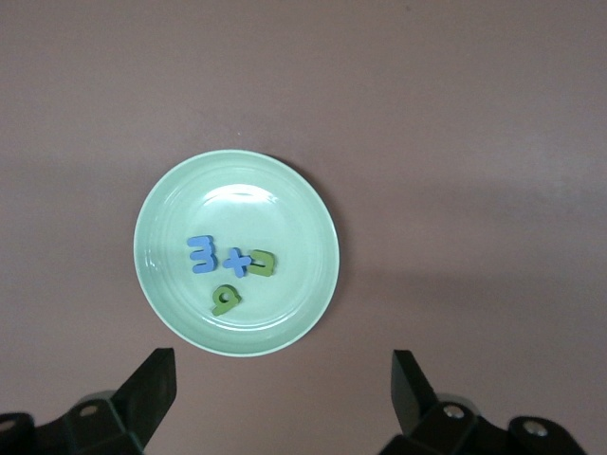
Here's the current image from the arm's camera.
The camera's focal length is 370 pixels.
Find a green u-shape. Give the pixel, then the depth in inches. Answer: x=264, y=263, 14 in
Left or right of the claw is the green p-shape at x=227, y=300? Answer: For the green p-shape at x=227, y=300, it's left.
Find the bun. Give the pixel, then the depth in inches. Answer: No bun in view, so I can't say.
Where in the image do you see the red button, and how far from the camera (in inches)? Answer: I don't see any red button in this image.
